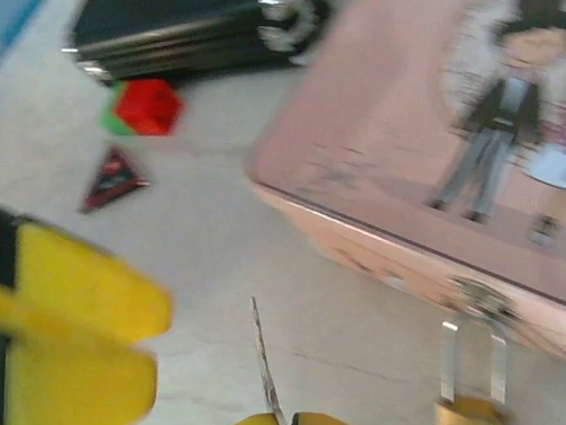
distant one of the spot at pixel (160, 154), the pink tin @ (367, 159): spot at pixel (160, 154)
distant one of the spot at pixel (311, 257), the spot at pixel (168, 63): spot at pixel (168, 63)
distant one of the spot at pixel (185, 358), the spot at pixel (487, 295): spot at pixel (185, 358)
distant one of the padlock @ (473, 424), the spot at pixel (347, 332): spot at pixel (347, 332)
measured depth of the spot at pixel (264, 336) (centimetres): 30.1
